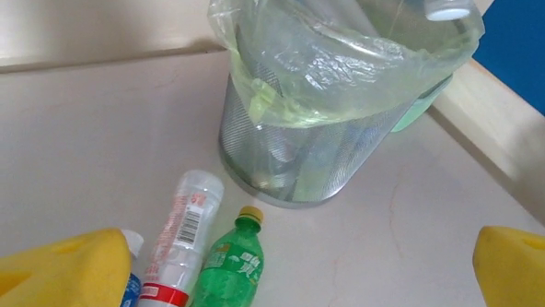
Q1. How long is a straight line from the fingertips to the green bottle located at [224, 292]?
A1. Something like 29.6 centimeters.

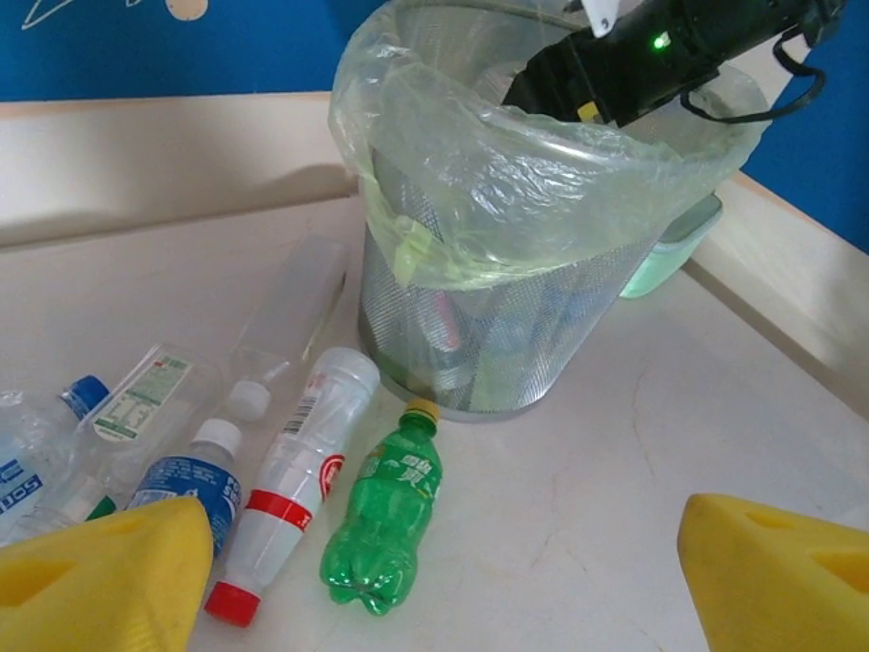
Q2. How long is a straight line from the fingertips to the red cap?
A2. Something like 29.1 centimeters.

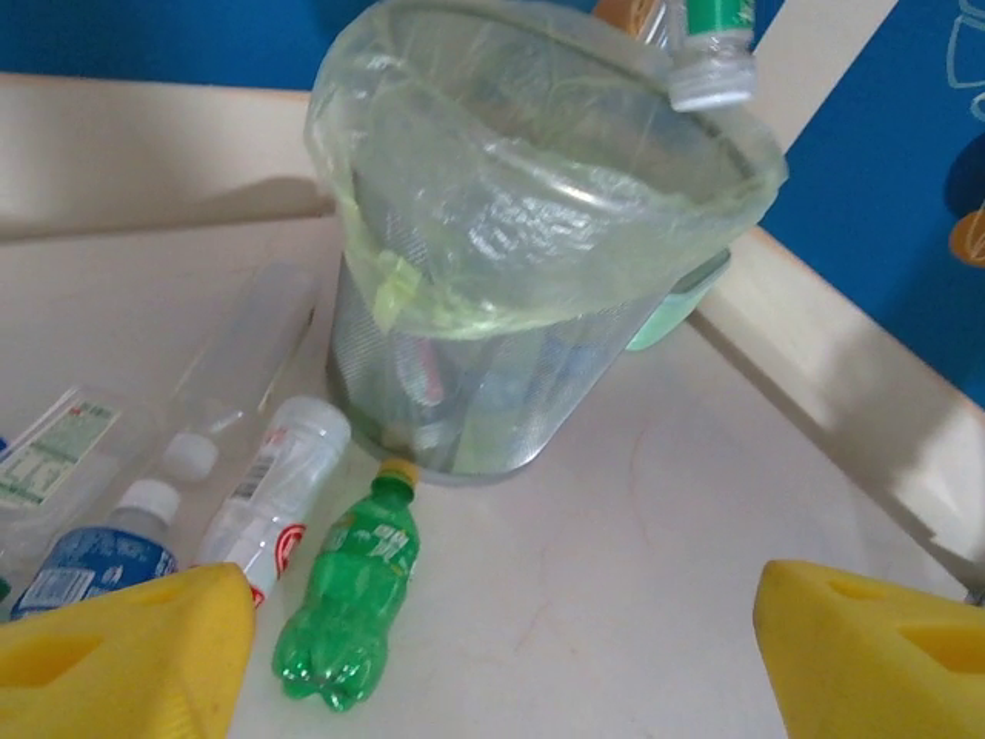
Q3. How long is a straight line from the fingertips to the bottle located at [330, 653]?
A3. Something like 27.4 centimeters.

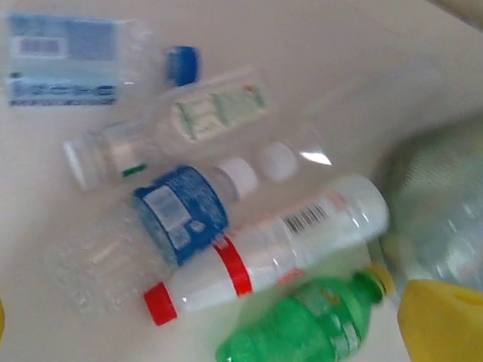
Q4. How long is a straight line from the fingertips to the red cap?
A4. Something like 20.5 centimeters.

